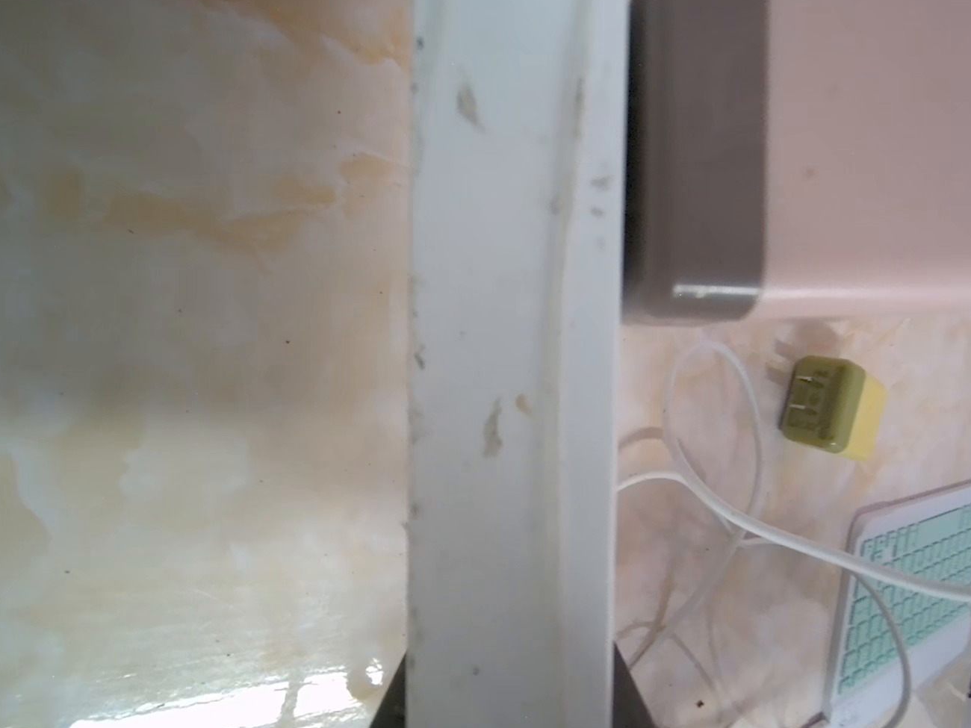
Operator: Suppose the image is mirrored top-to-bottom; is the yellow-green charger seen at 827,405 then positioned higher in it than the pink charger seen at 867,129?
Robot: Yes
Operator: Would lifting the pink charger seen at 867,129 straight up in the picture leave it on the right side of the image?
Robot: Yes
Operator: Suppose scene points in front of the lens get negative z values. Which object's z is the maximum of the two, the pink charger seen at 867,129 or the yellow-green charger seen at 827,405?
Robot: The pink charger
